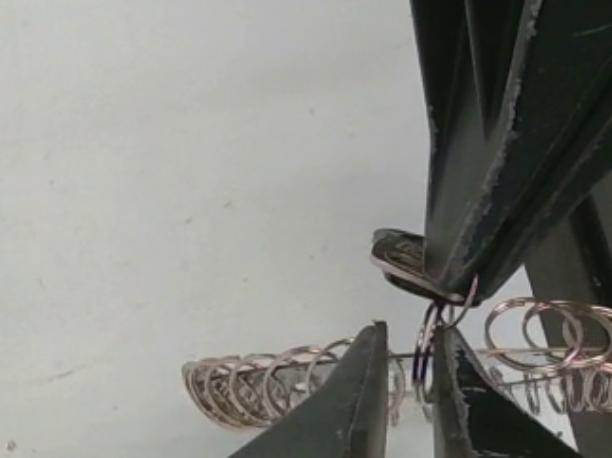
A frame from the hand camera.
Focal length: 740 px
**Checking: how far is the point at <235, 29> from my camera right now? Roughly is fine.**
40cm

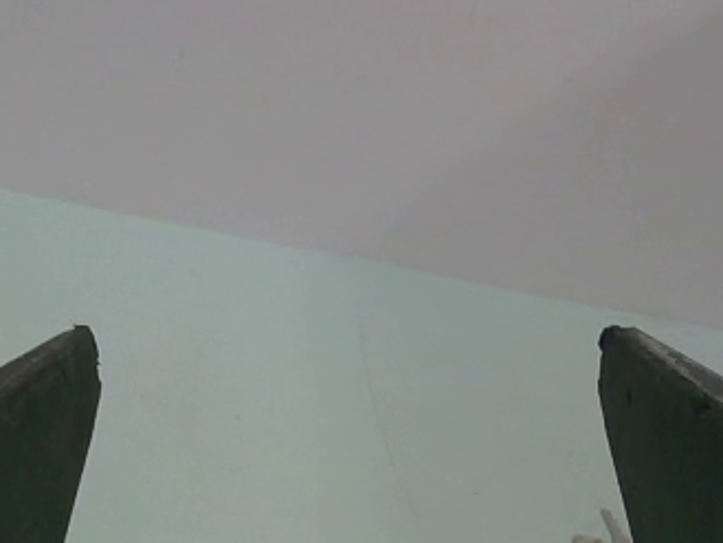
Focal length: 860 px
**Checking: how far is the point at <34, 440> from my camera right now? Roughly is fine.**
12cm

